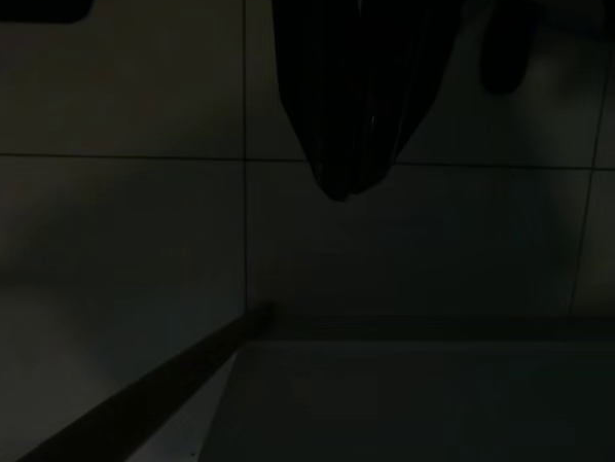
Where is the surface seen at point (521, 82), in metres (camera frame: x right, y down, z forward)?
(0.339, -0.234, 0.640)

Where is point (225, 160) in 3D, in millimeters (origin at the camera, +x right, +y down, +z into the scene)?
(-131, -113, 653)

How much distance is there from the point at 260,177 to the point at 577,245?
55.3 cm

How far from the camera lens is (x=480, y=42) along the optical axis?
623 millimetres

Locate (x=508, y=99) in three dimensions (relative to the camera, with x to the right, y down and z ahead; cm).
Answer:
(31.9, -20.9, 64.3)

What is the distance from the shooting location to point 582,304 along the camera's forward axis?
710 mm

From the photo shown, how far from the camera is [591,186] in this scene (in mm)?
670

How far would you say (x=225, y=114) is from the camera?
2.095 feet

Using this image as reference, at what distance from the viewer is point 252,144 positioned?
2.125 feet

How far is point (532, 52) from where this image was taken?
2.073ft

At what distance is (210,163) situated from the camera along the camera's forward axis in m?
0.654

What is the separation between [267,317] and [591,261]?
0.569m

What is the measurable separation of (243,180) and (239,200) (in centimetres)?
3.3

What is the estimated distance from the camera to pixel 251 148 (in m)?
0.650

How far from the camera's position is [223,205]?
2.190 feet
